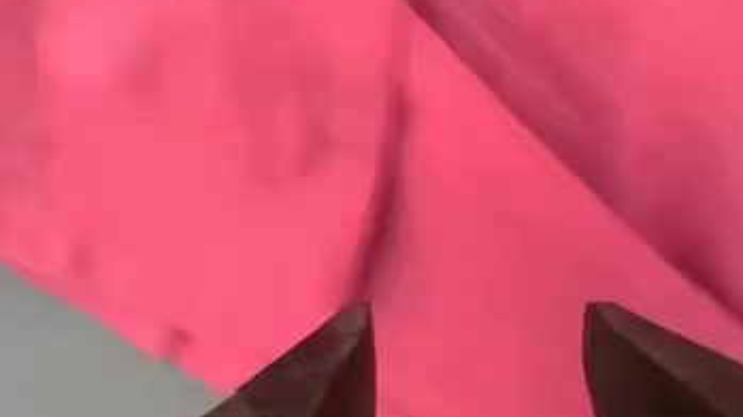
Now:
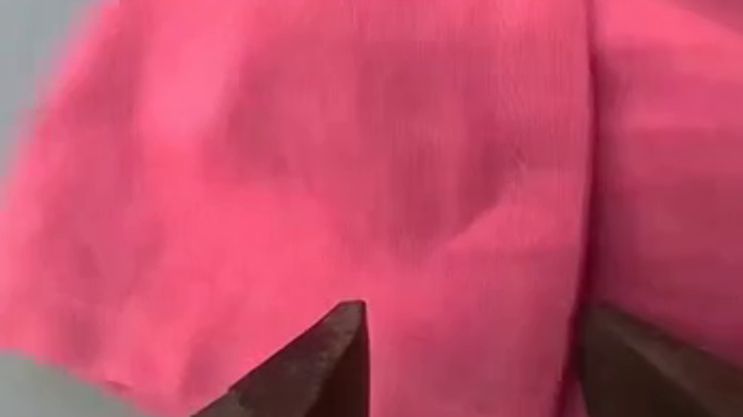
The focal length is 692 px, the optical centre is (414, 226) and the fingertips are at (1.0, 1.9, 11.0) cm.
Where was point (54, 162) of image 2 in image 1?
out of view
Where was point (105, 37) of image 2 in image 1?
out of view
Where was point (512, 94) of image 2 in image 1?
[342, 102]
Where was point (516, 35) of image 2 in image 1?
[348, 57]
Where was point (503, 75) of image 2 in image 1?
[338, 85]
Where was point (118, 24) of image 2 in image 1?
out of view
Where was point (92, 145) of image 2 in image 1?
out of view
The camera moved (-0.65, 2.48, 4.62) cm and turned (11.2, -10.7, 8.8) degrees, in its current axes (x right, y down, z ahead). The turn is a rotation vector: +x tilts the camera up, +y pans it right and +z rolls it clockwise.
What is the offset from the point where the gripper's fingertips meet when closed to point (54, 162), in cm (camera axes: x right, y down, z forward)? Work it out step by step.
In image 1: out of view, so can't triangulate
Depth by eye ≈ 15.5 cm
Right of the camera = (x - centre x) × depth / focal length = (54 - 414) × 15.5 / 692 = -8.1 cm
Down from the camera = (y - centre y) × depth / focal length = (162 - 226) × 15.5 / 692 = -1.4 cm
Offset = (right, down, depth) - fingertips = (-8.1, -1.4, 15.5) - (1.0, 1.9, 11.0) = (-9.1, -3.3, 4.5) cm
If I closed now, would that point be between the fingertips? no
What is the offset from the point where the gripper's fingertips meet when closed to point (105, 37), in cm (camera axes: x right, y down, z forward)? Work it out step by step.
In image 1: out of view, so can't triangulate
Depth by eye ≈ 15.7 cm
Right of the camera = (x - centre x) × depth / focal length = (105 - 414) × 15.7 / 692 = -7.0 cm
Down from the camera = (y - centre y) × depth / focal length = (37 - 226) × 15.7 / 692 = -4.3 cm
Offset = (right, down, depth) - fingertips = (-7.0, -4.3, 15.7) - (1.0, 1.9, 11.0) = (-8.0, -6.2, 4.7) cm
If I closed now, would that point be between the fingertips? no
